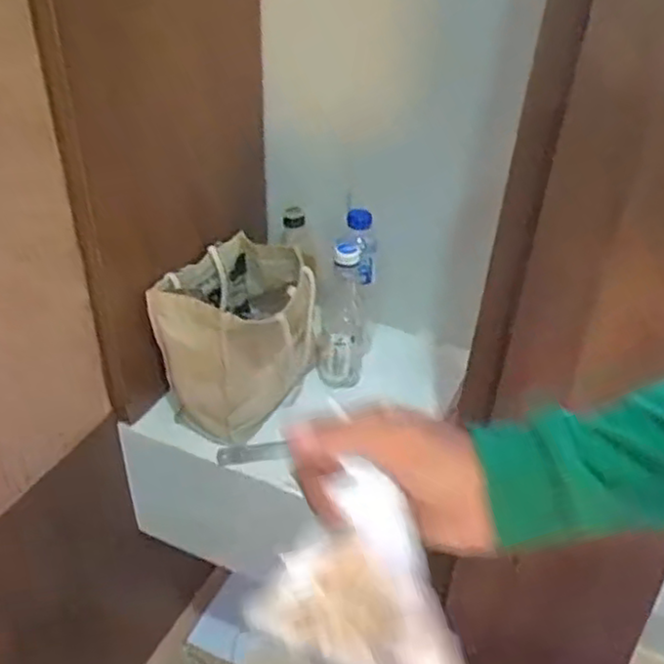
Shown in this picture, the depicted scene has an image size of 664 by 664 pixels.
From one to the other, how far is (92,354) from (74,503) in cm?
45.7

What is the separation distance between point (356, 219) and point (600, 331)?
0.337m

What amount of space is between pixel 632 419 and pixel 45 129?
54.2 centimetres

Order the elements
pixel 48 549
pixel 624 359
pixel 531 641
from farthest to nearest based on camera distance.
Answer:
pixel 48 549
pixel 531 641
pixel 624 359

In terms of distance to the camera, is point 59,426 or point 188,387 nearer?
point 59,426

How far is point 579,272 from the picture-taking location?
2.092ft

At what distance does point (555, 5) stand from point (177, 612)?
3.300ft

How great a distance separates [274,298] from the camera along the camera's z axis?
94.2 cm

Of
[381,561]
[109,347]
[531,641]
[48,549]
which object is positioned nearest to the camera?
[381,561]

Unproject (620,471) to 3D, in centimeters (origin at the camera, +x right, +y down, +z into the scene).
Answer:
(14.1, 6.8, 34.6)

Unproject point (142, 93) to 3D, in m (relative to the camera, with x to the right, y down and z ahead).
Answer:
(-0.227, -0.285, 0.846)

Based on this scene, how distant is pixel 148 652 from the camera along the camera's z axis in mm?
1107

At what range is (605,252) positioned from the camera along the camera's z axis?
0.624 metres

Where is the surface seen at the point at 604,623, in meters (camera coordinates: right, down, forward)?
(0.286, 0.305, 0.741)

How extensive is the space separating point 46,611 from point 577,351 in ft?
2.813

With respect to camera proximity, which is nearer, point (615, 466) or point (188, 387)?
point (615, 466)

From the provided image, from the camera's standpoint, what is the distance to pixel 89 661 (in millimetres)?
1069

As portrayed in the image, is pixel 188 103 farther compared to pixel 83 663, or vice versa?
pixel 83 663

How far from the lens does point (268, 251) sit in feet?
2.768

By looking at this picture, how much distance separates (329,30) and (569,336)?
455mm

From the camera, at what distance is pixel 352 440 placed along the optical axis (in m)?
0.355

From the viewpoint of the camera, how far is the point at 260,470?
79.8 centimetres

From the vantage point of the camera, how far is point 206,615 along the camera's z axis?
1.139 metres
